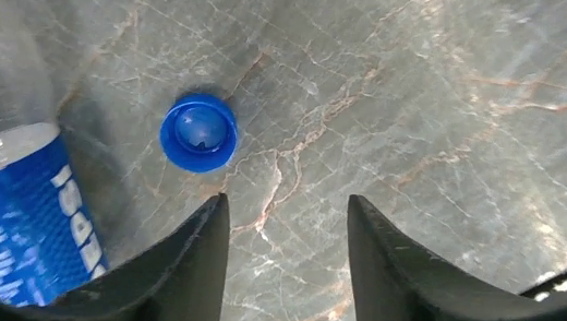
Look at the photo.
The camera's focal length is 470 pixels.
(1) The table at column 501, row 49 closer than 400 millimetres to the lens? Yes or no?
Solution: yes
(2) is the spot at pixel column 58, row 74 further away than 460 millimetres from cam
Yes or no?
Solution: no
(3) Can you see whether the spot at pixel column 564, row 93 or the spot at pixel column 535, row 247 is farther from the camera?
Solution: spot at pixel column 535, row 247
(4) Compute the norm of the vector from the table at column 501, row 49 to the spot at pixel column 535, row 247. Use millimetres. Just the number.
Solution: 102
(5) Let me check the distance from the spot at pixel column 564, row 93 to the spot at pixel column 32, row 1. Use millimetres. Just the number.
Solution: 215
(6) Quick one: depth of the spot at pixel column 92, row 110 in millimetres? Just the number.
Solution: 194
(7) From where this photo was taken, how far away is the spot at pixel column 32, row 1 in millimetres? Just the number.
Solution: 176
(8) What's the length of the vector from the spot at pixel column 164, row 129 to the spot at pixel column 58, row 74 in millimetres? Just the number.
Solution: 48
